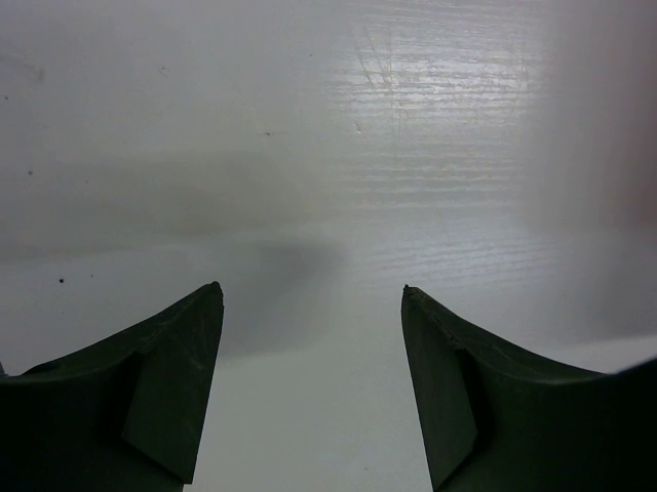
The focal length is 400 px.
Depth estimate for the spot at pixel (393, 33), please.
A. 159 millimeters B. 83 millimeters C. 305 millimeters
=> A. 159 millimeters
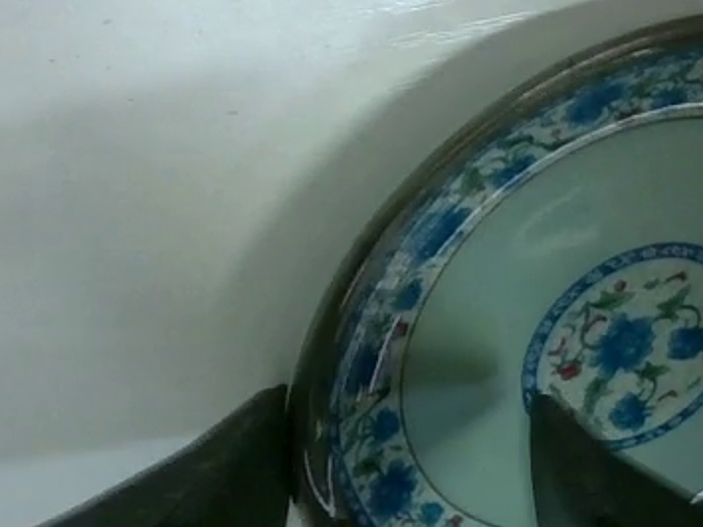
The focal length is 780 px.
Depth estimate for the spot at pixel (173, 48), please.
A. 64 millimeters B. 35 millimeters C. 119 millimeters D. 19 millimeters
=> C. 119 millimeters
